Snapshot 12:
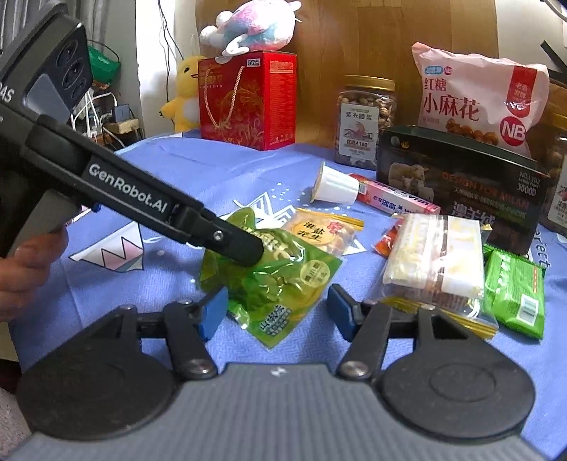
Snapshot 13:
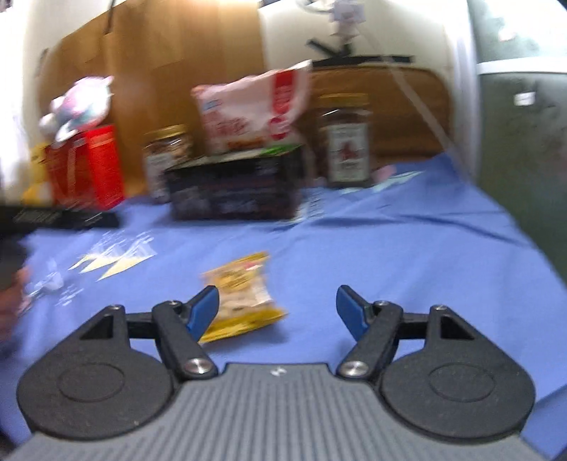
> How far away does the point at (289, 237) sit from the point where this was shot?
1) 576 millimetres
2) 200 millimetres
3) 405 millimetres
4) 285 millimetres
4
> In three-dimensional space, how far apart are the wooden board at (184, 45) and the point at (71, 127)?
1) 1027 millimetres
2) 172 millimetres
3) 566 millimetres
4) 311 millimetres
4
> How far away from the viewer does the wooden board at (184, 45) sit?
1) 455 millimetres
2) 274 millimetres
1
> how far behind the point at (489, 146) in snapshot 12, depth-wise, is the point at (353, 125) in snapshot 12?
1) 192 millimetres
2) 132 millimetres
2
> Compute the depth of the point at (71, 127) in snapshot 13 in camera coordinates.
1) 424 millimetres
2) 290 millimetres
1
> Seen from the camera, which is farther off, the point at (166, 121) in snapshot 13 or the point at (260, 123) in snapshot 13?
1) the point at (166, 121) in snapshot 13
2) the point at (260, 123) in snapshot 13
1
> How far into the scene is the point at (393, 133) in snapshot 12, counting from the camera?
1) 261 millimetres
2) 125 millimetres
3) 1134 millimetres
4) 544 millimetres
1
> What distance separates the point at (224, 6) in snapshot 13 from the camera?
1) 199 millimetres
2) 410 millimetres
2
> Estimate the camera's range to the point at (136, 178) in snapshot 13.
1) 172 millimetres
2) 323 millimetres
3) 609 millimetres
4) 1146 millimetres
3
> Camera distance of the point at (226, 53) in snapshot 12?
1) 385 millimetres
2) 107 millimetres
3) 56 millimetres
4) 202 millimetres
1
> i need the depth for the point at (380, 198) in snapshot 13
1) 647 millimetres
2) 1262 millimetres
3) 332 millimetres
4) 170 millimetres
3
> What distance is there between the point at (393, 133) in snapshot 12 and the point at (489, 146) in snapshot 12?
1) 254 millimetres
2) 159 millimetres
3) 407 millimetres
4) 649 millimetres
2
